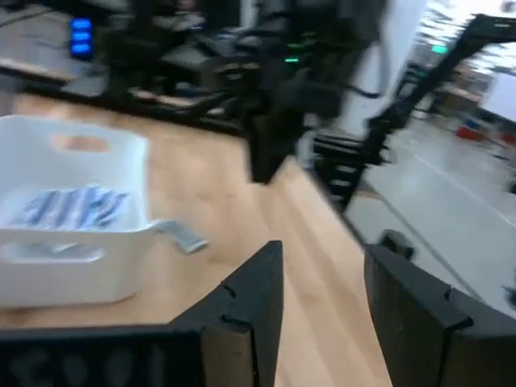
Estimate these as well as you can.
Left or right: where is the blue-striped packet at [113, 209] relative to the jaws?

Left

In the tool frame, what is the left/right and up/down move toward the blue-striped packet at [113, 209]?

0.200 metres to the left, 0.079 metres down

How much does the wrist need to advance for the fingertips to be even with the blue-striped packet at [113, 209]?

0.235 metres

